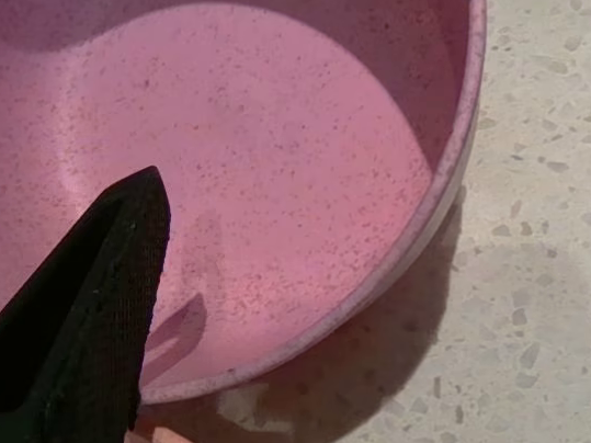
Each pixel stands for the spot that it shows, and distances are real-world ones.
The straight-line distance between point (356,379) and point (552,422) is 39 mm.
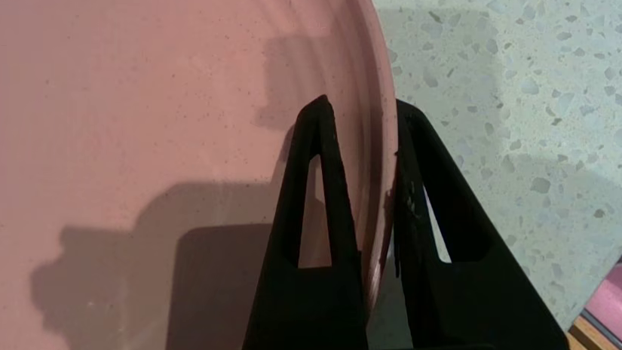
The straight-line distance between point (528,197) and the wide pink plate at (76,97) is 135 mm.
